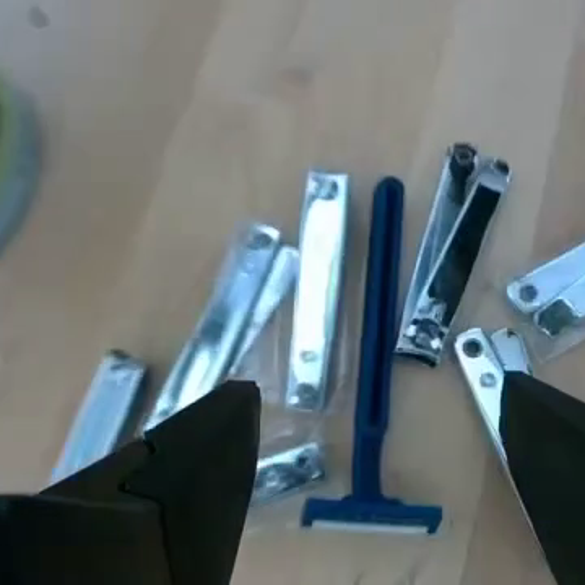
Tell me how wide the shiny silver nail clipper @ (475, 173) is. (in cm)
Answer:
2 centimetres wide.
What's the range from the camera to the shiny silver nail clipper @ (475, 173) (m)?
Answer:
Looks like 0.18 metres.
